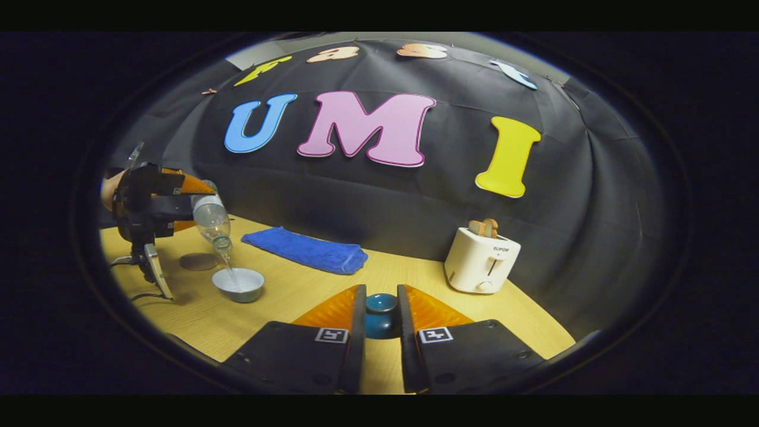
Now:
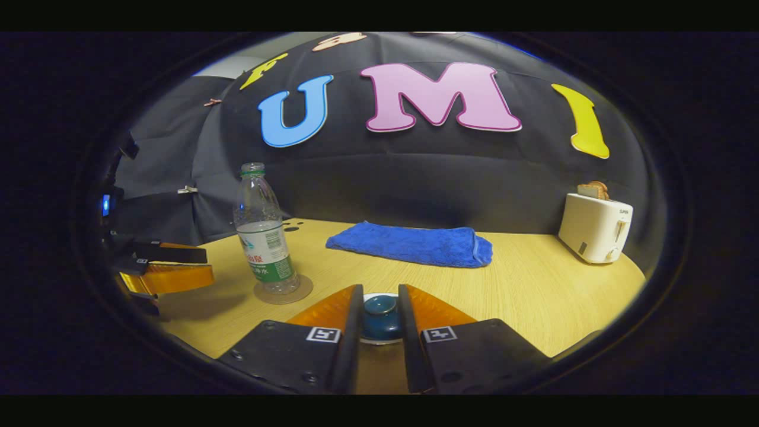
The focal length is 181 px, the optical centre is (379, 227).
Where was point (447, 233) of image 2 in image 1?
[338, 246]
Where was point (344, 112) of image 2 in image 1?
[289, 132]
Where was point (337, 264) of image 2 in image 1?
[242, 254]
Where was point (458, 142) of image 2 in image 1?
[362, 172]
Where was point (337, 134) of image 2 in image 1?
[276, 151]
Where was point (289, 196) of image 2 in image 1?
[229, 195]
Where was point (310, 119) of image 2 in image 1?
[262, 133]
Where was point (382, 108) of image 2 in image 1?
[314, 135]
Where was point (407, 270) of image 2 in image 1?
[286, 267]
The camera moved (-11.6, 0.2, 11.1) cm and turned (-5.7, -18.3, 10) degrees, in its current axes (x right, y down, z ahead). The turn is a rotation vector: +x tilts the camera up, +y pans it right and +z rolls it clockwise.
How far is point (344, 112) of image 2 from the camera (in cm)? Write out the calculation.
Match in image 1: (289, 132)
Lens distortion: too large to triangulate
Estimated depth ≈ 37.1 cm
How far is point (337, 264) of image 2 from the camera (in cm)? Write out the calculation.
Match in image 1: (242, 254)
Lens distortion: too large to triangulate
Estimated depth ≈ 32.8 cm
